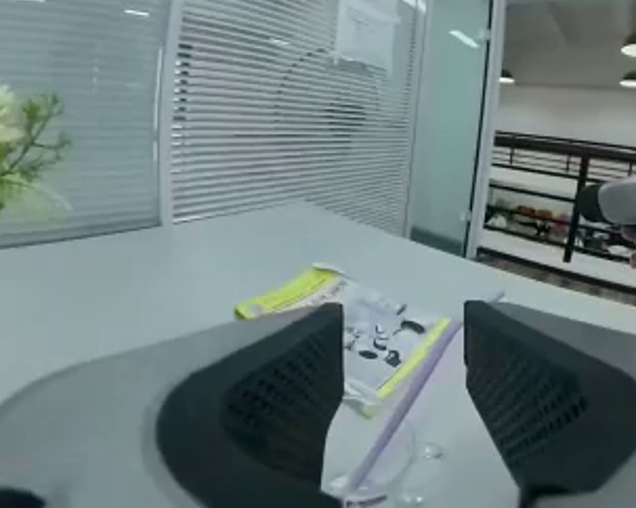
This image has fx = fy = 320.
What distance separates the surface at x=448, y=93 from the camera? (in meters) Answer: Around 1.576 m.
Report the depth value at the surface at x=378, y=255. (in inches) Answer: The depth is 28.3 in.
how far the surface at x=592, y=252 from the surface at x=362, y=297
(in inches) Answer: Looks like 103.7 in.
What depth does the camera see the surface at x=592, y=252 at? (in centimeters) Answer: It's 205.8 cm away.
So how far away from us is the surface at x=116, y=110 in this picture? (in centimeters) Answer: I'd estimate 65.7 cm.
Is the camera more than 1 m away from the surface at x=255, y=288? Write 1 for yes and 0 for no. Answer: 0
